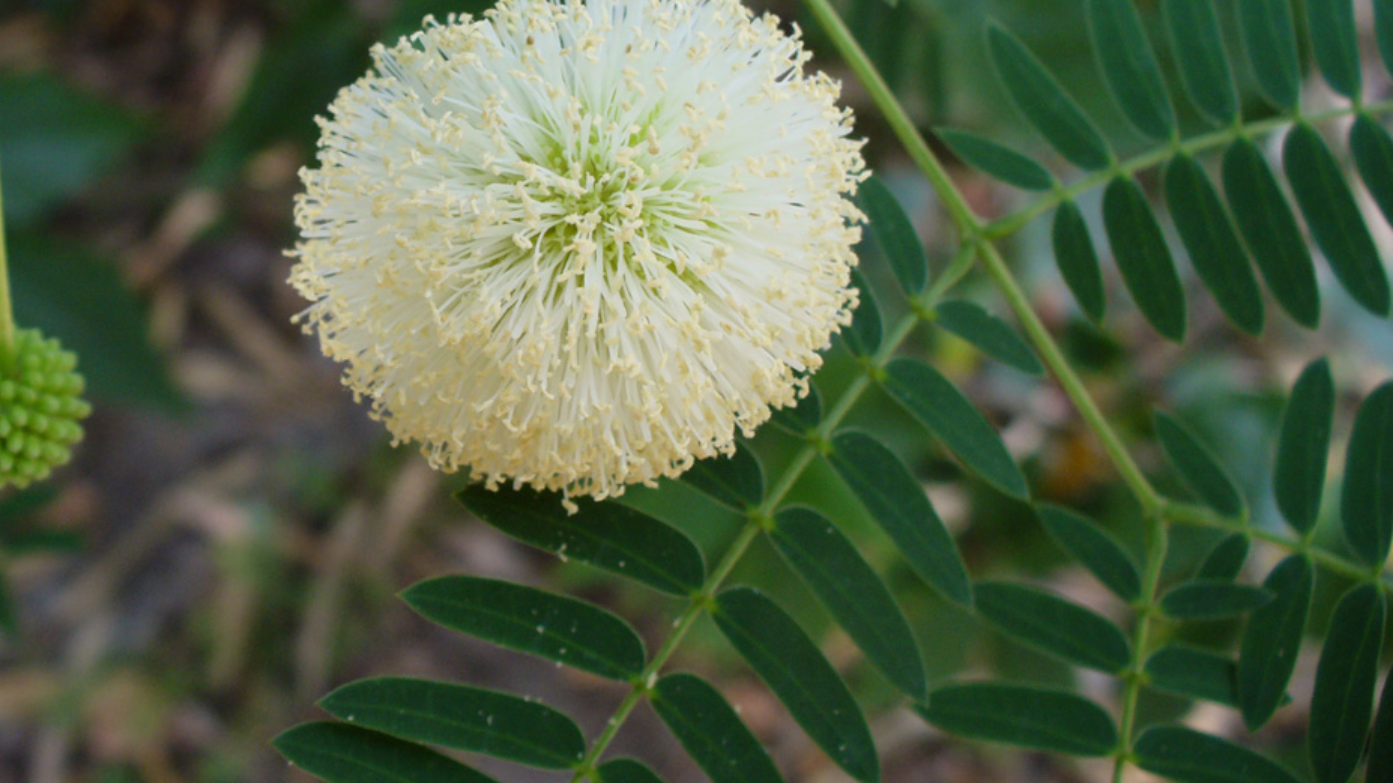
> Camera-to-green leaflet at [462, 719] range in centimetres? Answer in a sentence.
The camera sees the green leaflet at [462, 719] at a depth of 7.3 cm.
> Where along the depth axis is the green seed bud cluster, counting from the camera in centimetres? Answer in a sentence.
Looking through the camera, the green seed bud cluster is about 7.5 cm away.
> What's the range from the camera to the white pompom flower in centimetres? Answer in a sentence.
Relative to the camera, the white pompom flower sits at a depth of 6.9 cm.
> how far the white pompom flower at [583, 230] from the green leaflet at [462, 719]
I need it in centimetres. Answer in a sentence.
The white pompom flower at [583, 230] and the green leaflet at [462, 719] sit about 2.2 cm from each other.
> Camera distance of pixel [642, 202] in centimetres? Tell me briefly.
The camera sees pixel [642, 202] at a depth of 7.0 cm.
